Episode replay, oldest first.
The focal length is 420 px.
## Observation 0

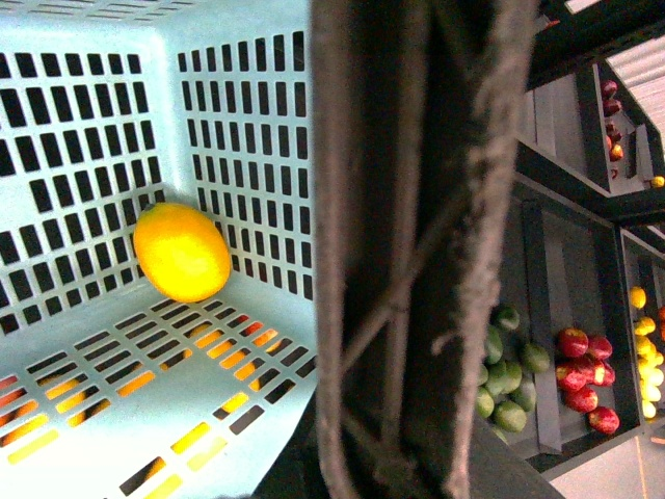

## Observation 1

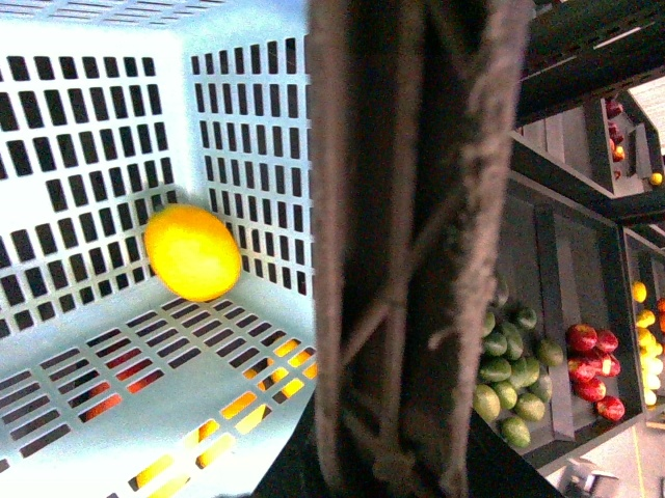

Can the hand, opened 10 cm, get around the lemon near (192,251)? yes
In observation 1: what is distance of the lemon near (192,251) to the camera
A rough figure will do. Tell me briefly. I'd estimate 28 cm.
